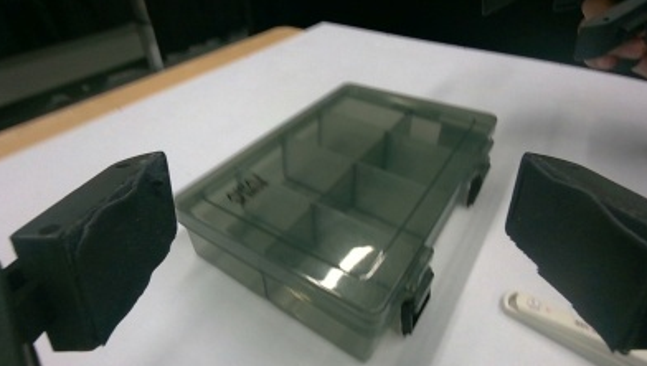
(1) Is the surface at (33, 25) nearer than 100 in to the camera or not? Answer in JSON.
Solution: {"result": true}
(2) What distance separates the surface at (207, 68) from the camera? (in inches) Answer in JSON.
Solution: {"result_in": 20.5}
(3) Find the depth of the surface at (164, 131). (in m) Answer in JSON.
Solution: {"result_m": 0.349}
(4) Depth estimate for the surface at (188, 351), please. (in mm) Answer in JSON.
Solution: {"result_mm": 179}
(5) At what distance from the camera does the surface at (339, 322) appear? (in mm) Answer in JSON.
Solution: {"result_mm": 158}
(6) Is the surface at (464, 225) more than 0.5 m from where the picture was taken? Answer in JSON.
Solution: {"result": false}
